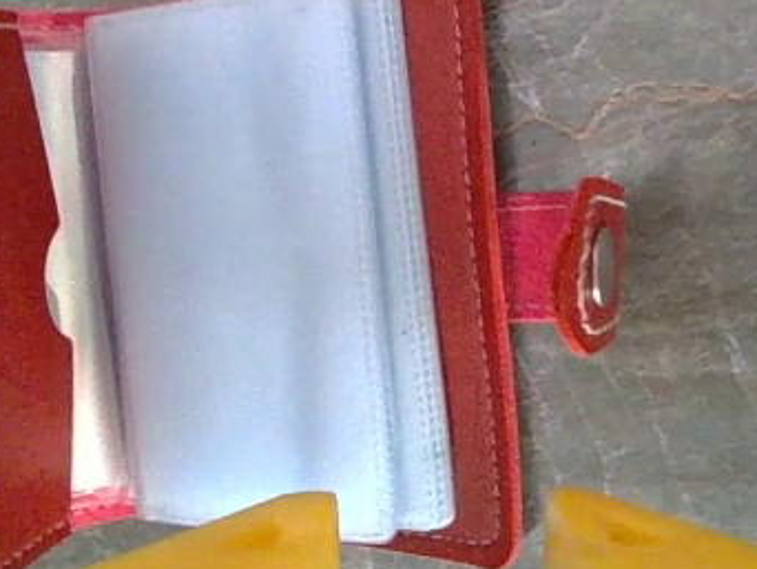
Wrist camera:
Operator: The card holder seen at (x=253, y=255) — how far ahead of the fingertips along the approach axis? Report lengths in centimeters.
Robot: The card holder seen at (x=253, y=255): 6.2 cm.
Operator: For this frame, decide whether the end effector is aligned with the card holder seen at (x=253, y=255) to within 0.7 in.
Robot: No
